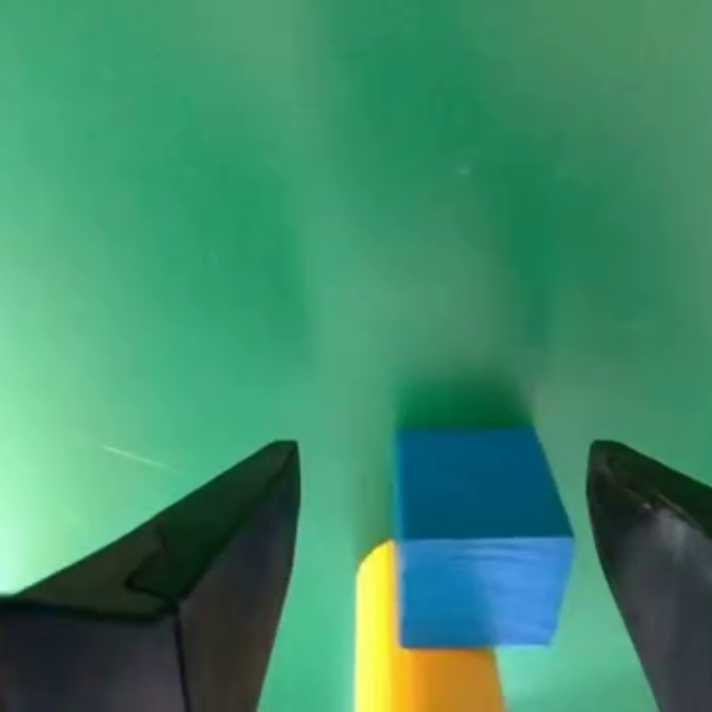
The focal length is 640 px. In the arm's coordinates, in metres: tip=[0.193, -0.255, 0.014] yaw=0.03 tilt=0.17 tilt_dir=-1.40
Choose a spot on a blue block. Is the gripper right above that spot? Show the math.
Blue block: pixel (481, 534)
Spot straight below the gripper: (439, 398)
Offset right in the picture: about 0.005 m
Offset up in the picture: about -0.007 m
Picture right, in the arm's axes = (cos(yaw), sin(yaw)) = (cos(0.03), sin(0.03)) = (1.000, 0.030)
Picture up, in the arm's axes = (-sin(yaw), cos(yaw)) = (-0.030, 1.000)
Move = offset right * picture right + offset up * picture up = 0.005 * (1.000, 0.030) + (-0.007) * (-0.030, 1.000) = (0.005, -0.007) m
New position = tip + move = (0.193, -0.255) + (0.005, -0.007) = (0.198, -0.262) m
Length of the move = sqrt(0.005^2 + (-0.007)^2) = 0.009 m
Lined up (within 0.02 m)? 0.009 < 0.02, so yes
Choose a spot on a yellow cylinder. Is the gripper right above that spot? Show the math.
Yellow cylinder: pixel (438, 683)
Spot straight below the gripper: (439, 398)
Offset right in the picture: about -0.002 m
Offset up in the picture: about -0.037 m
Picture right, in the arm's axes = (cos(yaw), sin(yaw)) = (cos(0.03), sin(0.03)) = (1.000, 0.030)
Picture up, in the arm's axes = (-sin(yaw), cos(yaw)) = (-0.030, 1.000)
Move = offset right * picture right + offset up * picture up = -0.002 * (1.000, 0.030) + (-0.037) * (-0.030, 1.000) = (-0.001, -0.037) m
New position = tip + move = (0.193, -0.255) + (-0.001, -0.037) = (0.192, -0.292) m
Length of the move = sqrt((-0.001)^2 + (-0.037)^2) = 0.037 m
Lined up (within 0.02 m)? 0.037 >= 0.02, so no
